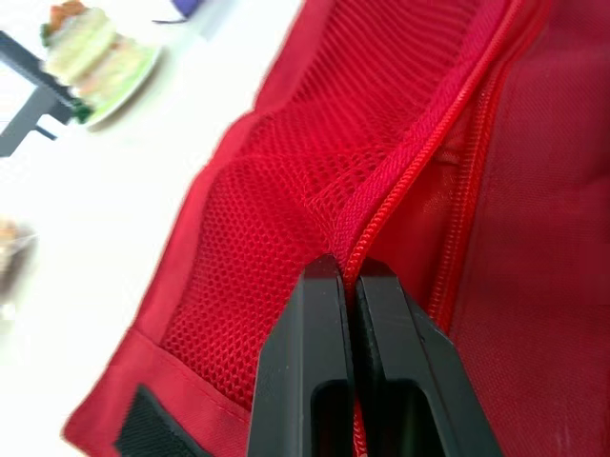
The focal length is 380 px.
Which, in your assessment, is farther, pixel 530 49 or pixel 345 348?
pixel 530 49

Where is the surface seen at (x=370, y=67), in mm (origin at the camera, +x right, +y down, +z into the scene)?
(24, -60, 139)

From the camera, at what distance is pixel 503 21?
11.4 centimetres

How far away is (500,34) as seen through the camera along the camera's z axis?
0.112 m

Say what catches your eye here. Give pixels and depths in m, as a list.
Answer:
- zipper (389, 203): 0.084 m

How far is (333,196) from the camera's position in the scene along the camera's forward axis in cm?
11.2

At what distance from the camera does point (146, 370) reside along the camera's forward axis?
4.72 inches

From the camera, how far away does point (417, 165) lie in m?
0.092

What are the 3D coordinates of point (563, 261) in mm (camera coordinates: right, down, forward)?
(67, 8, 96)

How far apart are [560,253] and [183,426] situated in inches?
4.48

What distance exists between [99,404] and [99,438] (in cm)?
1.1

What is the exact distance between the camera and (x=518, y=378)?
3.47 inches

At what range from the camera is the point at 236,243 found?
12.7 centimetres

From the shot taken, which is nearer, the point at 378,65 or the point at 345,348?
the point at 345,348

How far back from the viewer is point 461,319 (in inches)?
3.78

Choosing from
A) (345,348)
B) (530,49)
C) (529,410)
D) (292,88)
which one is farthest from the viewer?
(292,88)

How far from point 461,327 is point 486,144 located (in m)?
0.053

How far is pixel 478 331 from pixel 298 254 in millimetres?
52
